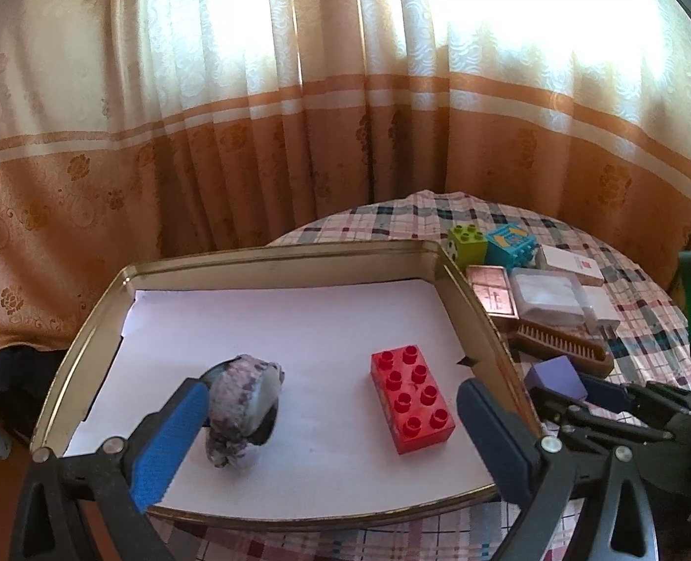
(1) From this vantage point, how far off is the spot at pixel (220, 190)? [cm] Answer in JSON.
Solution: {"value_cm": 88}
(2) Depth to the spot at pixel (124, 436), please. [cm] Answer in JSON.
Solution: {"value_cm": 14}
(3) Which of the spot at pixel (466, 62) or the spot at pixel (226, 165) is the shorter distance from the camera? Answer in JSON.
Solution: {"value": "spot at pixel (466, 62)"}
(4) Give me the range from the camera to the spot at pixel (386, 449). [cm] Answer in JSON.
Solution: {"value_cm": 15}
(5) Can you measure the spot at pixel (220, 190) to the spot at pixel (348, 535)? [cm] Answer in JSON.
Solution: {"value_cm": 96}
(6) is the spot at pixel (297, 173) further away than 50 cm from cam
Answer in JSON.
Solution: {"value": true}
